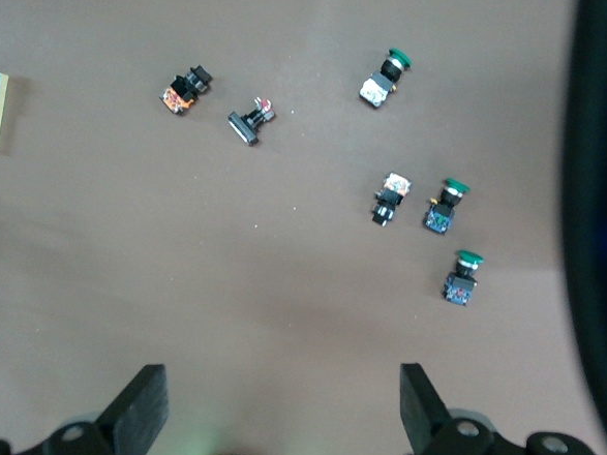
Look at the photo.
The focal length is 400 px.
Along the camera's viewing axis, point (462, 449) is 9.7 centimeters out.
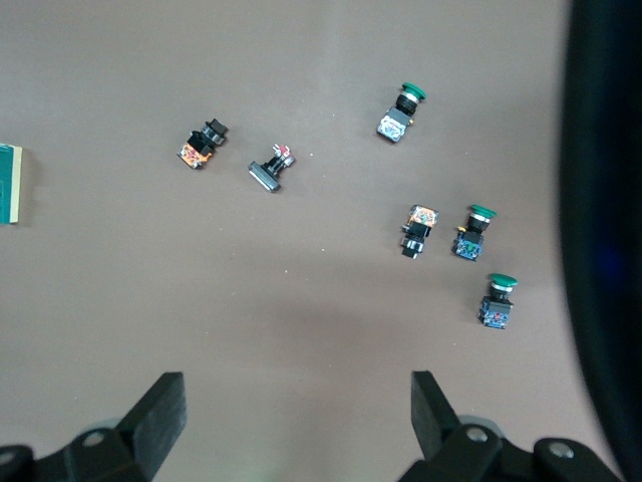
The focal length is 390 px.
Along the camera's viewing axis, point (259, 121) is 58.3 centimeters out.
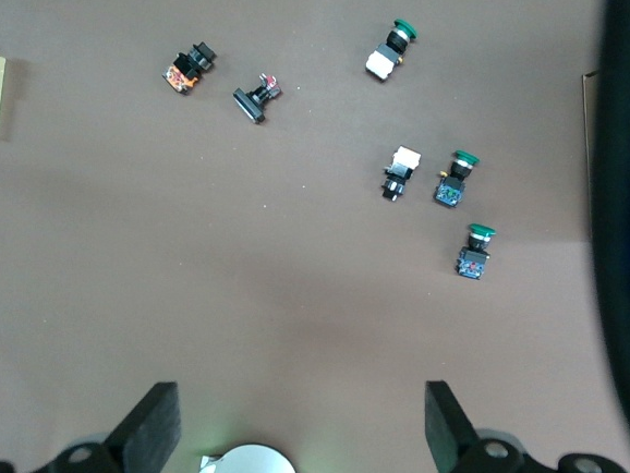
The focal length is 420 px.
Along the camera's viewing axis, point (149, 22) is 63.7 centimeters out.
